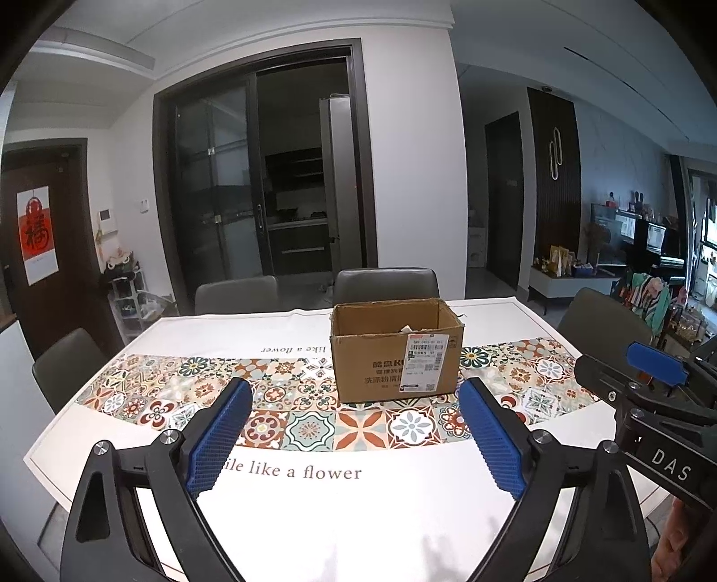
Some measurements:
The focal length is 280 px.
Is the spot at pixel (531,270) less than 20 ft out from the lens? Return a boolean. Answer: true
Determine the distance from the spot at pixel (314,89) to the spot at pixel (442,113). Report lengths in feet. Number only. Answer: 6.9
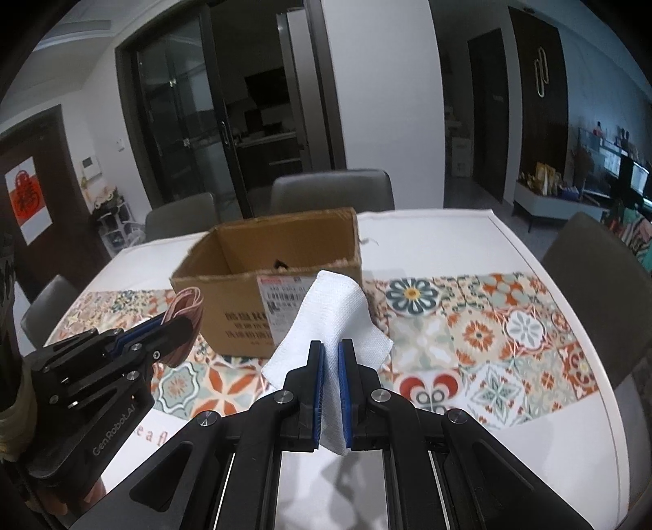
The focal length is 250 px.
Is the spot at pixel (127,187) less than 3 ft out from the lens? Return a boolean. Answer: false
Determine the distance from the spot at pixel (413,124) to the spot at pixel (160,117). Report lengths in feet. Number only. Answer: 5.7
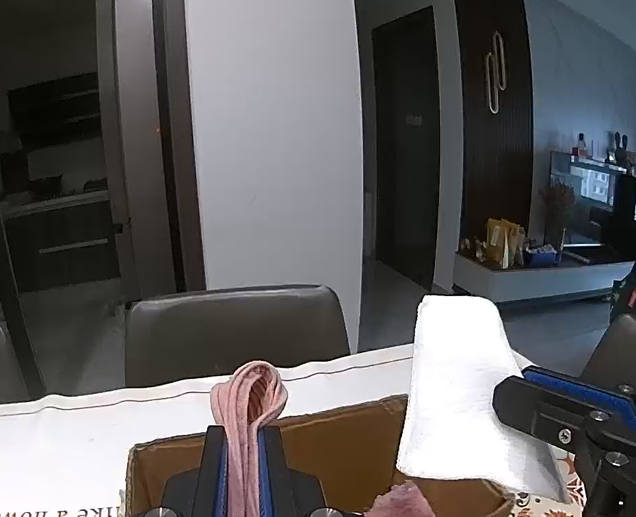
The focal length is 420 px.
Is the spot at pixel (172,193) less than 10 ft out from the lens? Return a boolean. Answer: true
Determine the distance from the spot at pixel (414,116) to the spot at pixel (514,479). Report lengths in feet. Number only. Answer: 10.6
